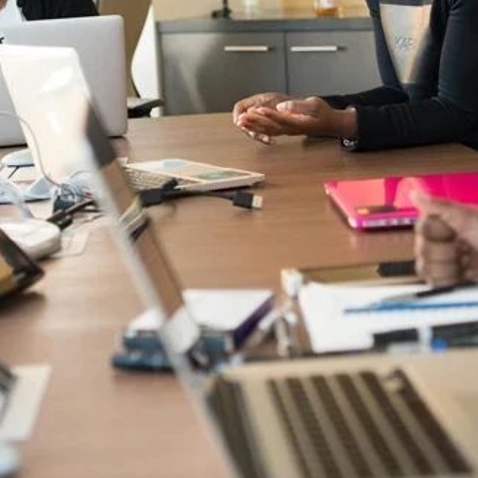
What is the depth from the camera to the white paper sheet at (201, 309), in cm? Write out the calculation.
Edge pixels: (128, 328), (273, 294)
Physical size across the view ≈ 15.3 cm
Size in pixels = √((273 - 128)² + (328 - 294)²) = 149 px
Focal length ≈ 1250 px
Distance from the camera = focal length × physical size / size in pixels = 1250 × 15.3 / 149 = 128.4 cm
